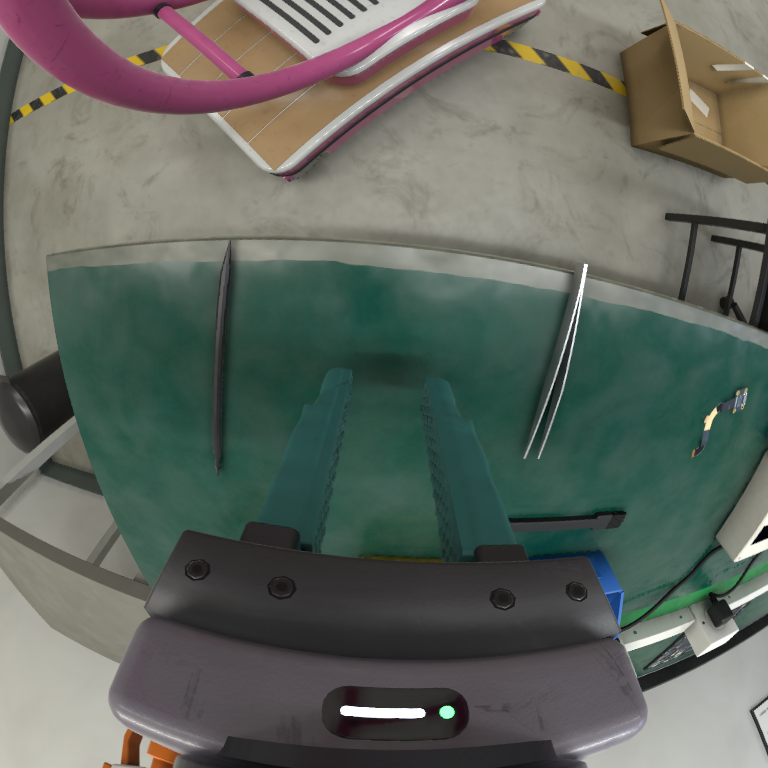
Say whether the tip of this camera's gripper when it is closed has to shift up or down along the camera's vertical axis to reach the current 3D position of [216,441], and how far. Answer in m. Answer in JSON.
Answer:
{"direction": "down", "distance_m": 0.033}

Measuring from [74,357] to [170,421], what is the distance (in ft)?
0.30

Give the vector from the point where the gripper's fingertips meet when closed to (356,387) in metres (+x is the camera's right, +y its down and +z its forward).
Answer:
(-0.016, -0.001, 0.030)

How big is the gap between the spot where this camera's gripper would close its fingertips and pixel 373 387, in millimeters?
30

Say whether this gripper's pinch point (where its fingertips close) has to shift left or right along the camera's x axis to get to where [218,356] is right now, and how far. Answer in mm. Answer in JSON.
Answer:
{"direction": "left", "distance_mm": 92}

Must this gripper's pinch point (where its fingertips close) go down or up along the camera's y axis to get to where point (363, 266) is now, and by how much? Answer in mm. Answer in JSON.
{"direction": "up", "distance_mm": 60}

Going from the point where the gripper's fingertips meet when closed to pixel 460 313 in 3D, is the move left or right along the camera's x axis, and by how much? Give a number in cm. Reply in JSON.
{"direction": "right", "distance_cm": 3.7}

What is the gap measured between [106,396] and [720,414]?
46.7 centimetres

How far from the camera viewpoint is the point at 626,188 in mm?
762

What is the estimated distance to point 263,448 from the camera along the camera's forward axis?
21.6cm

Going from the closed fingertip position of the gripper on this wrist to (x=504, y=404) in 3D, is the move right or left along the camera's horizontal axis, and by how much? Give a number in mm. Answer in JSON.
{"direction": "right", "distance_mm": 68}

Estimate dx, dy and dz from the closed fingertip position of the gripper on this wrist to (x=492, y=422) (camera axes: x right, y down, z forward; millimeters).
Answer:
(62, 20, 38)

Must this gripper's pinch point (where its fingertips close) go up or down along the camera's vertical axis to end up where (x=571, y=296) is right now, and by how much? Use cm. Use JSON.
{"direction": "up", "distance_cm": 4.9}

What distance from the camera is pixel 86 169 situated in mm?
728

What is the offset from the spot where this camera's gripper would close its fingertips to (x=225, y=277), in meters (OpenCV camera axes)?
(-0.082, -0.057, -0.001)

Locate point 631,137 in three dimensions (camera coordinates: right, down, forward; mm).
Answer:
(698, -695, 690)

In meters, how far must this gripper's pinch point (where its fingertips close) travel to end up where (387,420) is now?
0.04

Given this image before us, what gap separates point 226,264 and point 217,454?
118 millimetres

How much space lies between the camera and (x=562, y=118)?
698 mm

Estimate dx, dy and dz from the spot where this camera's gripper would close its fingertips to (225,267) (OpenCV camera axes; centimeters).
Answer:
(-8.2, -6.1, -0.3)
